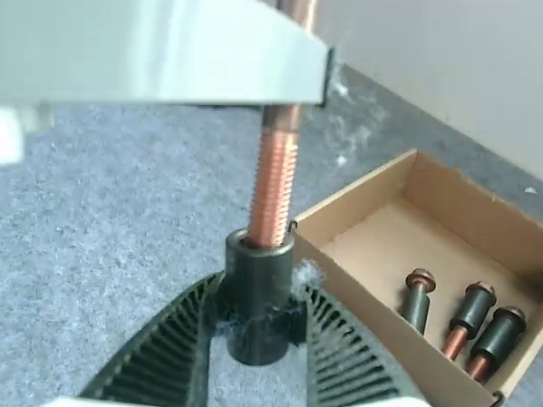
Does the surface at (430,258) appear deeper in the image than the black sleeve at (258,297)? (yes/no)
Yes.
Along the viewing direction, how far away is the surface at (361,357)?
Somewhere near 9.0 cm.
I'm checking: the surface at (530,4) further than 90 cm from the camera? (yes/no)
No.
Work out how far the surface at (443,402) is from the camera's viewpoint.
Looks like 22.1 cm.
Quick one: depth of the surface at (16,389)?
Depth: 22.0 cm.
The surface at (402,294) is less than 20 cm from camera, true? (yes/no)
No.
